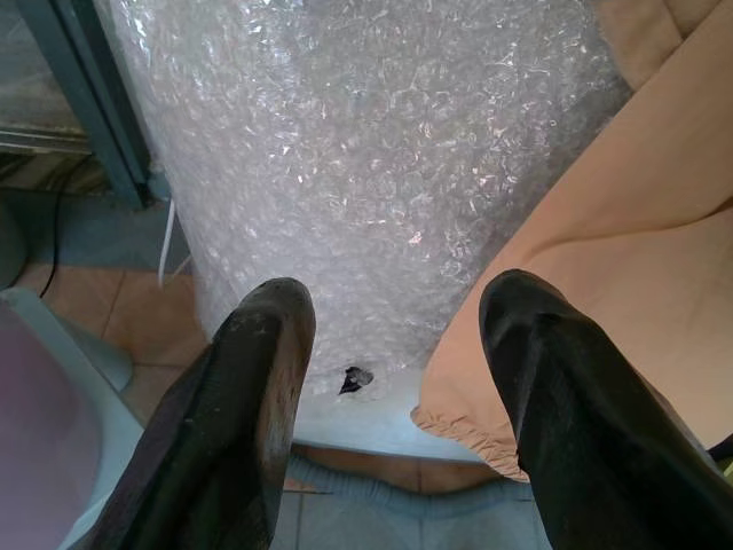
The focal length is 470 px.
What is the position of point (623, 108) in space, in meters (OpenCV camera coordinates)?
(0.077, -0.050, 0.140)

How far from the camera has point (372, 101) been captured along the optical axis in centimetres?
15.1

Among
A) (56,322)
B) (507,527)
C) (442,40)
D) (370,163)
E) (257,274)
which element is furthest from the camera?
(507,527)

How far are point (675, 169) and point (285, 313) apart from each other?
141 mm

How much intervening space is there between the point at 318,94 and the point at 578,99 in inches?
3.26

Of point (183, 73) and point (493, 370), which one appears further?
point (183, 73)

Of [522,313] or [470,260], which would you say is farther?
[470,260]

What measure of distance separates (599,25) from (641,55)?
1.5cm

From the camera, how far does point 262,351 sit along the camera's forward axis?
6.8 centimetres

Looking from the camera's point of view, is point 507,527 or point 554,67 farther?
point 507,527

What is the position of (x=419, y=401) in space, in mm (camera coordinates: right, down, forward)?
(29, 76, 272)

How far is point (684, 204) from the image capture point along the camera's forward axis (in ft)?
0.532

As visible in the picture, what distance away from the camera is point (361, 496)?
0.703m

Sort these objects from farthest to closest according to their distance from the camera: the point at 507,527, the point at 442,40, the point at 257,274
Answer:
the point at 507,527, the point at 257,274, the point at 442,40

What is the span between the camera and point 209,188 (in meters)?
0.190

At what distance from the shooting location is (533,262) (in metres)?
0.188

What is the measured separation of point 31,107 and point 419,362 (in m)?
0.899

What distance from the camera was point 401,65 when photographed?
14.3 cm

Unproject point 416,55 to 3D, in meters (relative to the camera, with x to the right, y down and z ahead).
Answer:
(0.014, -0.066, 0.140)

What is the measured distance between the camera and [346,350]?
25.1 cm

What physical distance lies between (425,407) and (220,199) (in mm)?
165

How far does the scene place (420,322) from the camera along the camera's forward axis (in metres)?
0.226

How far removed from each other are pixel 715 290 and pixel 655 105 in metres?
0.096
